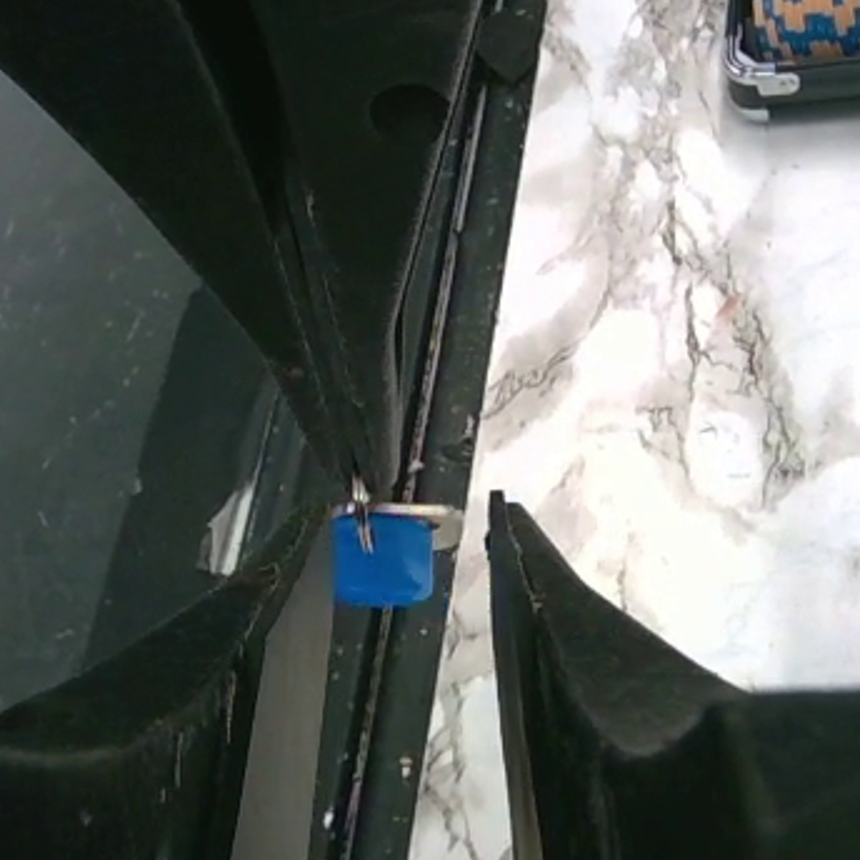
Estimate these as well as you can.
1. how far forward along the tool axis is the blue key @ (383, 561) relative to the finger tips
0.6cm
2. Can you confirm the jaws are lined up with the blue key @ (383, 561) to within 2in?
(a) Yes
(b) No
(a)
